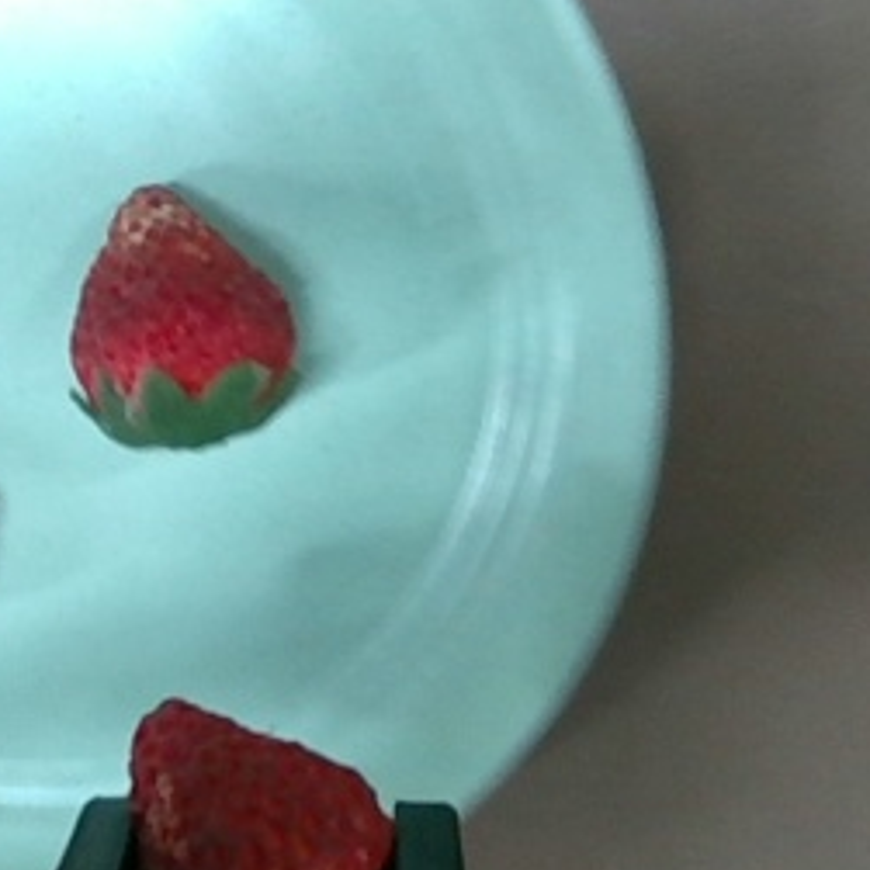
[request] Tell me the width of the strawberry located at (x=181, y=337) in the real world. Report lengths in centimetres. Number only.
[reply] 3.1
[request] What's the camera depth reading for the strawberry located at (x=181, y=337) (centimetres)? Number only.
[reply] 17.4
